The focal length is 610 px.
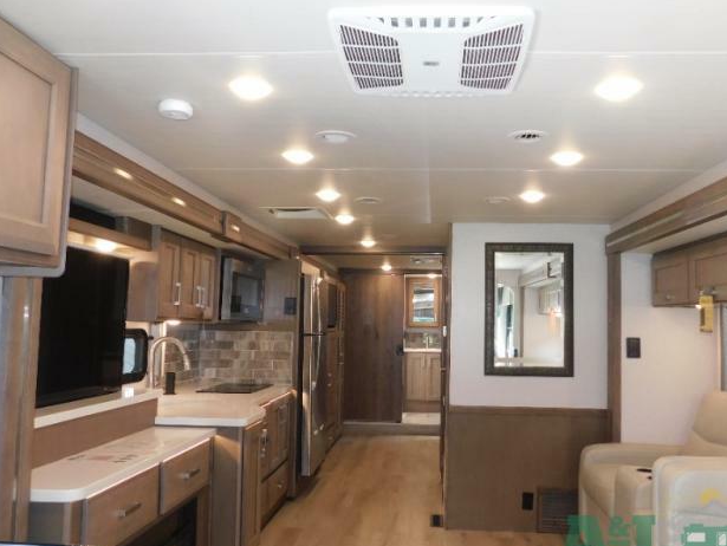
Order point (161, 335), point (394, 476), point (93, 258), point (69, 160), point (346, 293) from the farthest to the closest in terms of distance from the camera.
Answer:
point (346, 293) → point (394, 476) → point (161, 335) → point (93, 258) → point (69, 160)

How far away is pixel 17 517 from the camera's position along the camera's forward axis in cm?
190

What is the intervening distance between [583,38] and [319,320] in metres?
4.27

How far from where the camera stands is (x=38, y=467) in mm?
2233

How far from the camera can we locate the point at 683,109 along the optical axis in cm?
199

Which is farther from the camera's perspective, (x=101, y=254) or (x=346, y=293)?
(x=346, y=293)

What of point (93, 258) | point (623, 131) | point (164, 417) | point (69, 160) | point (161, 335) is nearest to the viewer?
point (69, 160)

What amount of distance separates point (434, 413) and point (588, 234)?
4.57 meters

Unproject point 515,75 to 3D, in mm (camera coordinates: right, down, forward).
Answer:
(432, -560, 1715)

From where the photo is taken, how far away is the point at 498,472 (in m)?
4.23

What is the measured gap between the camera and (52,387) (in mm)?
2345

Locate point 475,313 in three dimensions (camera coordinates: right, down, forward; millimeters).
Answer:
(810, 293, 4369)

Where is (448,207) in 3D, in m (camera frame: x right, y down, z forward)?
(0.54, -0.41, 3.81)

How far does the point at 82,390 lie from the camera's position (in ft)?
8.42

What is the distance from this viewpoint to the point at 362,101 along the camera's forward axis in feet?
6.62

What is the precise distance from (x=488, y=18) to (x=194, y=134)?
1.37m

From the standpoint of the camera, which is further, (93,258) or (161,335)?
(161,335)

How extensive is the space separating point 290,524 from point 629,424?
243 centimetres

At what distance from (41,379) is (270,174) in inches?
53.2

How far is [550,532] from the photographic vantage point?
4142mm

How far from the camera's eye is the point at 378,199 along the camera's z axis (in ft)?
11.7

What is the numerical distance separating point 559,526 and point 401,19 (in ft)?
12.3

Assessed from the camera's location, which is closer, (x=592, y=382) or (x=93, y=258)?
(x=93, y=258)
